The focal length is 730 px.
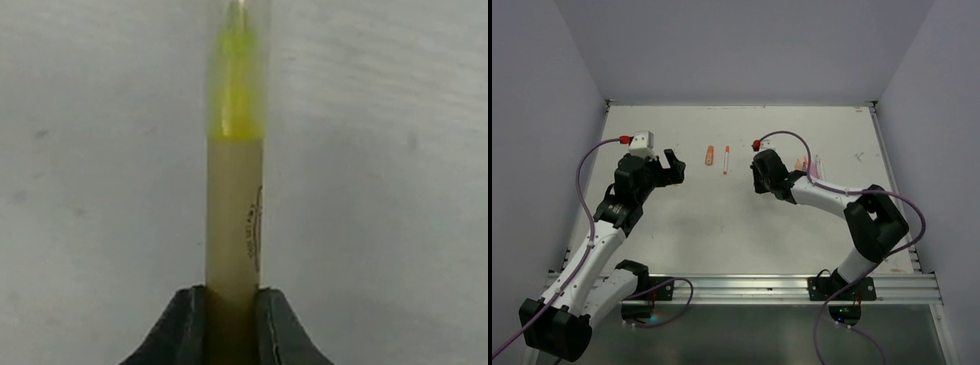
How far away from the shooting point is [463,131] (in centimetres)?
19.3

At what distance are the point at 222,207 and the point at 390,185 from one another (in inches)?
2.89

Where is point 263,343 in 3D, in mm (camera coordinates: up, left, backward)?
(-27, -3, -120)

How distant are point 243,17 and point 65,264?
0.102 metres

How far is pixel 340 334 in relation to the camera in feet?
0.656

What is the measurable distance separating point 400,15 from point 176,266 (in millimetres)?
91

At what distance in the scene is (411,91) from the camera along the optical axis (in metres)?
0.193

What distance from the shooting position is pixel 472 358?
0.646 ft

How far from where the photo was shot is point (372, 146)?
0.195 meters

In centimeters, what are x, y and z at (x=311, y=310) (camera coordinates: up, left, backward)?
(-3.5, -1.8, -20.0)

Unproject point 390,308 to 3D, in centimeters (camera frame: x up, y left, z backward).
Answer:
(-3.4, -4.0, -19.8)

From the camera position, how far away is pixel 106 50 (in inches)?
7.88

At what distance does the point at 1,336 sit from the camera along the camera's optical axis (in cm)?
20.9

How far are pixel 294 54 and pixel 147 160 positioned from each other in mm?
50

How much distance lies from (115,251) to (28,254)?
0.025 metres

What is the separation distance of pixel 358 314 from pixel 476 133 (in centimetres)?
5.8

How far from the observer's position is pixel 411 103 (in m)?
0.194

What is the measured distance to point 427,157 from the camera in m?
0.194
